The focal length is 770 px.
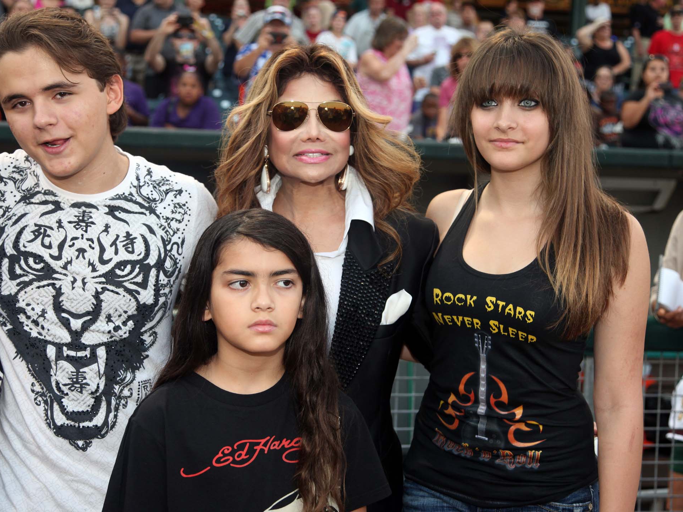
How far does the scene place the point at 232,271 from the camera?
2222mm

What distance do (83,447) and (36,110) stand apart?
1.04m

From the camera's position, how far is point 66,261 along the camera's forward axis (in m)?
2.42

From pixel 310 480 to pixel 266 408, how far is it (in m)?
0.23

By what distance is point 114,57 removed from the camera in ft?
8.54

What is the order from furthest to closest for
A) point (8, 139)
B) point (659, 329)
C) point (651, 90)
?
point (651, 90), point (8, 139), point (659, 329)

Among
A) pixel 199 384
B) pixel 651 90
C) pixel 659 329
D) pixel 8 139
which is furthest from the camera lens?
pixel 651 90

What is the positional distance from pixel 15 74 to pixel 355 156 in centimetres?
121

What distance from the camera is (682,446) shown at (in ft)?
12.4

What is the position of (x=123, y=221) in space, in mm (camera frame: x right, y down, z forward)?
(-704, -111, 2495)

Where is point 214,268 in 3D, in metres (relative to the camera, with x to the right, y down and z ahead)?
(-0.38, 0.04, 2.28)

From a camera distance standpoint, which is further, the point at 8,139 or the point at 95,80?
the point at 8,139

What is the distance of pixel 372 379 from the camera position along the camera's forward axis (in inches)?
103

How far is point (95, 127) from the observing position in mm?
2466

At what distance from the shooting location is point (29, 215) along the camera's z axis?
8.04ft

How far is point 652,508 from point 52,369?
111 inches

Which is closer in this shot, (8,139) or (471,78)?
(471,78)

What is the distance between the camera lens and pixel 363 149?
291cm

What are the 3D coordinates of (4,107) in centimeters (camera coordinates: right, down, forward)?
(-106, -47, 244)

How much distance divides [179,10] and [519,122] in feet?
24.9

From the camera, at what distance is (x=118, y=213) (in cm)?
250

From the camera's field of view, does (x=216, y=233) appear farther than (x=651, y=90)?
No

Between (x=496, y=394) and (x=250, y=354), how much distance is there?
77 centimetres
